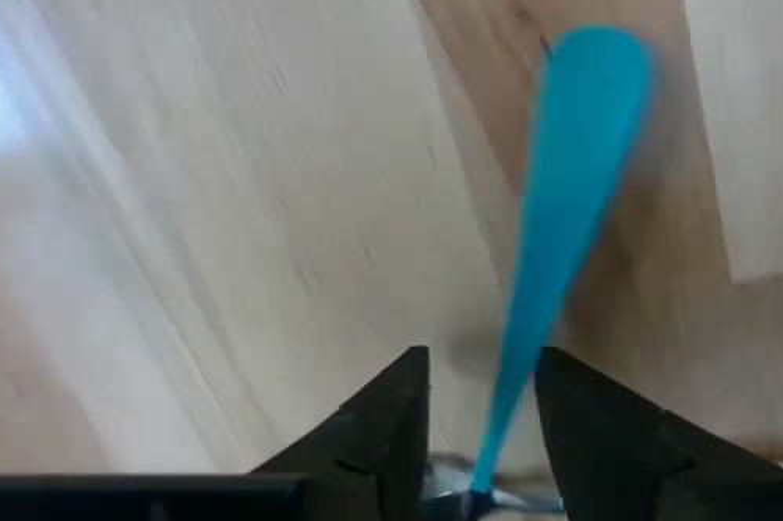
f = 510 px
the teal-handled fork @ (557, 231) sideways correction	0.5 in right
